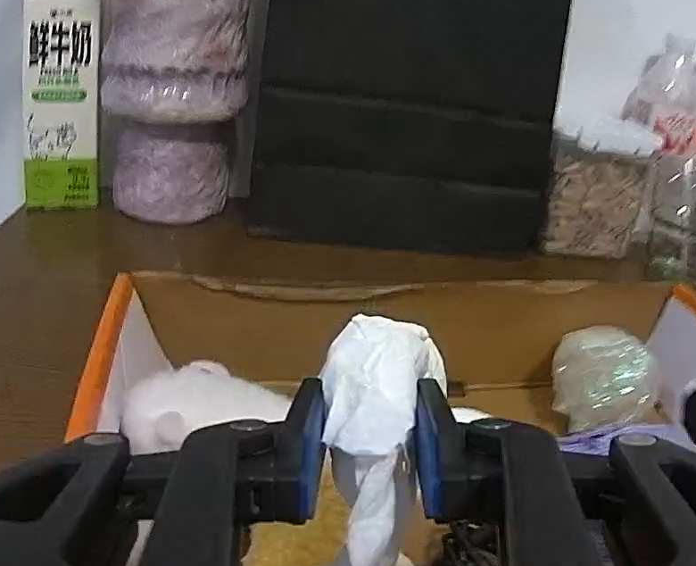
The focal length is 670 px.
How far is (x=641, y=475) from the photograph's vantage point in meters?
0.083

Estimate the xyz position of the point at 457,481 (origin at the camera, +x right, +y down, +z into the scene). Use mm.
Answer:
(16, 30, 96)

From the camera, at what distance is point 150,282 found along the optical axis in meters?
0.332

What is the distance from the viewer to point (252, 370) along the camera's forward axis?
0.365m

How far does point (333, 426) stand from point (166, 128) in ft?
1.561

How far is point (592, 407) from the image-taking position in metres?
0.332

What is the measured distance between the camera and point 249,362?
0.362 meters

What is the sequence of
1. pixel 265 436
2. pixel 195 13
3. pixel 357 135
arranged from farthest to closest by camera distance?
pixel 357 135 → pixel 195 13 → pixel 265 436

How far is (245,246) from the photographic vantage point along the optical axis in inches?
22.28

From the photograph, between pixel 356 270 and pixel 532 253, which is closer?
pixel 356 270

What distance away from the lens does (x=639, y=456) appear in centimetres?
8.9

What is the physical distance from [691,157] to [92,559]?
2.188 feet

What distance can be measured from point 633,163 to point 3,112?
657mm

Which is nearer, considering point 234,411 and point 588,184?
point 234,411

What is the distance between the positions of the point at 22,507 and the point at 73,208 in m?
0.567

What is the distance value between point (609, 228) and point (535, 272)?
0.308ft

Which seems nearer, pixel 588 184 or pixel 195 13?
pixel 195 13

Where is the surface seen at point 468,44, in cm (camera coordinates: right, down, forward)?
(10.0, -19.8, 52.4)

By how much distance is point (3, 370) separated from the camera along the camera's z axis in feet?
1.176

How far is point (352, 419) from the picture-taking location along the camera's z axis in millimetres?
130

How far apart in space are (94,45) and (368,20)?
9.66 inches

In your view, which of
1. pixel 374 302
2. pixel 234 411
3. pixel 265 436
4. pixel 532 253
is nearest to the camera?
pixel 265 436

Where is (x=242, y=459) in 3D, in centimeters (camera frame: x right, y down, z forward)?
(-1.6, 2.6, 9.7)
